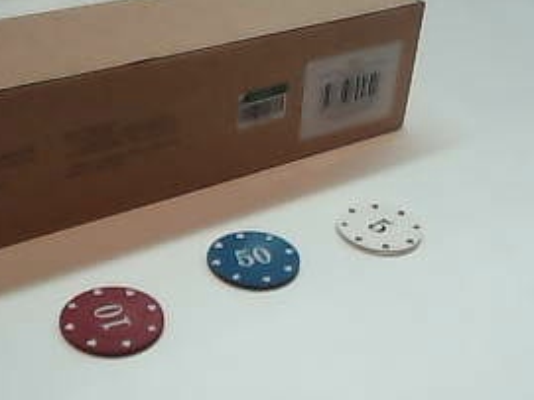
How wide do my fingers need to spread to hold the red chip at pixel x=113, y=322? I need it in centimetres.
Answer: About 3.8 centimetres, judging by the image.
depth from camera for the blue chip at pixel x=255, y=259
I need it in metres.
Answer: Its depth is about 0.371 metres.
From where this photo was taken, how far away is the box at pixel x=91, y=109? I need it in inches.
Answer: I'd say 14.1 inches.
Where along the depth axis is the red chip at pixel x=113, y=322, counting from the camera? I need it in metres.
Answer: 0.332 metres.
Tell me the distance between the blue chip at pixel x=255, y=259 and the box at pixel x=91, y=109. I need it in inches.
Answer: Roughly 3.5 inches.
